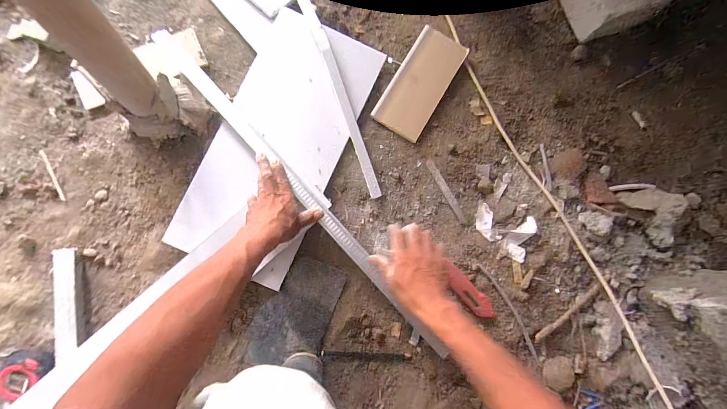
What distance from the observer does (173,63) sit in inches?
22.55

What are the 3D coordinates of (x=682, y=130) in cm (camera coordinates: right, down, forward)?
(66.5, -15.5, 65.3)

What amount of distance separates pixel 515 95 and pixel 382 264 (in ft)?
1.520

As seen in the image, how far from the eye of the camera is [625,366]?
1.880 ft

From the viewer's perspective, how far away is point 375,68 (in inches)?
23.82

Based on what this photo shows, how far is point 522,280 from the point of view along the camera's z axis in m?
0.588

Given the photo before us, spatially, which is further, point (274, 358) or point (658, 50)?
point (658, 50)

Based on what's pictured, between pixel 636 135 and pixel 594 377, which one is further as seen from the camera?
pixel 636 135

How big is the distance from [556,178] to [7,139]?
1.048 meters

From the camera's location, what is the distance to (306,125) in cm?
58.8

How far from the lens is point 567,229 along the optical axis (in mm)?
600

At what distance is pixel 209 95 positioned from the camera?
57.2 centimetres

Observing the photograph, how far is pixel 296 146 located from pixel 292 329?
326mm

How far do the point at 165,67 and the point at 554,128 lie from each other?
761 mm

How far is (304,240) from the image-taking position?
564 mm

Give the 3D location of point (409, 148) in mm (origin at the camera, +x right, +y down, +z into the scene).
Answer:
(88, -108, 606)

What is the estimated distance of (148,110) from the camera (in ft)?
1.668

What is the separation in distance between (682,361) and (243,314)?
0.772 metres

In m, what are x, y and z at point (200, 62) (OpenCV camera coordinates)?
(-0.309, -0.270, 0.596)

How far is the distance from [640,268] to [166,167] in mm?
917

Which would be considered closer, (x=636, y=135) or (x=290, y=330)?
(x=290, y=330)
